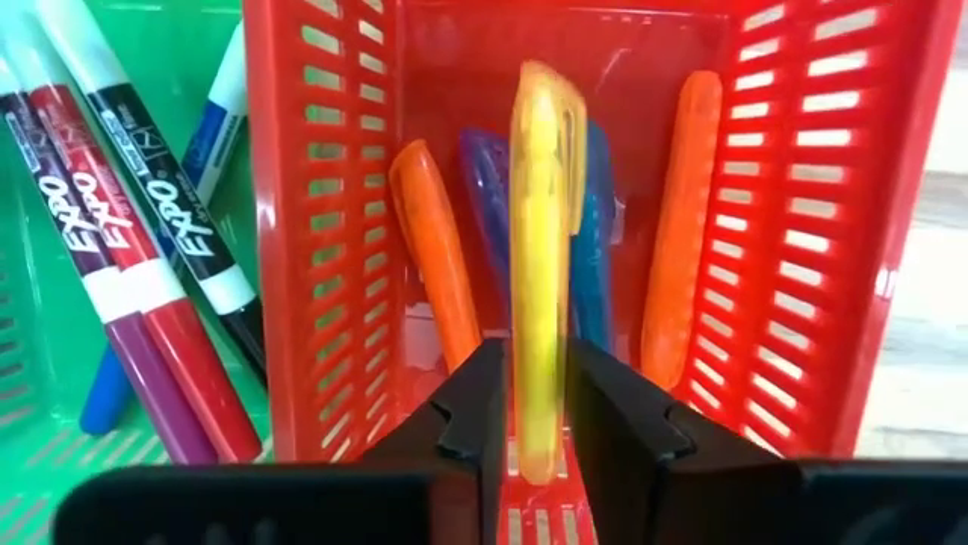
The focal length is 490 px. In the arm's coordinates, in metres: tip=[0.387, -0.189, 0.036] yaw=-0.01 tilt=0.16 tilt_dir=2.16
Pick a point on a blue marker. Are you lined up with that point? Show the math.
Blue marker: pixel (227, 106)
Spot straight below the gripper: (541, 358)
Offset right in the picture ≈ -0.084 m
Offset up in the picture ≈ 0.056 m
Picture right, in the arm's axes = (cos(yaw), sin(yaw)) = (cos(-0.01), sin(-0.01)) = (1.000, -0.010)
Picture up, in the arm's axes = (-sin(yaw), cos(yaw)) = (0.010, 1.000)
Move = offset right · picture right + offset up · picture up = -0.084 · (1.000, -0.010) + 0.056 · (0.010, 1.000) = (-0.083, 0.057) m
Goal = tip + move = (0.387, -0.189) + (-0.083, 0.057) = (0.304, -0.132) m
Distance to move = √((-0.083)² + 0.057²) = 0.101 m
Lined up (within 0.02 m)? 0.101 ≥ 0.02, so no
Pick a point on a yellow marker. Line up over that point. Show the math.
Yellow marker: pixel (536, 286)
Spot straight below the gripper: (541, 358)
Offset right in the picture ≈ -0.002 m
Offset up in the picture ≈ 0.018 m
Picture right, in the arm's axes = (cos(yaw), sin(yaw)) = (cos(-0.01), sin(-0.01)) = (1.000, -0.010)
Picture up, in the arm's axes = (-sin(yaw), cos(yaw)) = (0.010, 1.000)
Move = offset right · picture right + offset up · picture up = -0.002 · (1.000, -0.010) + 0.018 · (0.010, 1.000) = (-0.002, 0.018) m
Goal = tip + move = (0.387, -0.189) + (-0.002, 0.018) = (0.385, -0.171) m
Distance to move = √((-0.002)² + 0.018²) = 0.018 m
Lined up before the move (within 0.02 m)? 0.018 < 0.02, so yes
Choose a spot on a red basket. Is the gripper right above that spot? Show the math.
Red basket: pixel (378, 73)
Spot straight below the gripper: (541, 358)
Offset right in the picture ≈ -0.043 m
Offset up in the picture ≈ 0.064 m
Picture right, in the arm's axes = (cos(yaw), sin(yaw)) = (cos(-0.01), sin(-0.01)) = (1.000, -0.010)
Picture up, in the arm's axes = (-sin(yaw), cos(yaw)) = (0.010, 1.000)
Move = offset right · picture right + offset up · picture up = -0.043 · (1.000, -0.010) + 0.064 · (0.010, 1.000) = (-0.042, 0.064) m
Goal = tip + move = (0.387, -0.189) + (-0.042, 0.064) = (0.345, -0.125) m
Distance to move = √((-0.042)² + 0.064²) = 0.077 m
Lined up (within 0.02 m)? 0.077 ≥ 0.02, so no
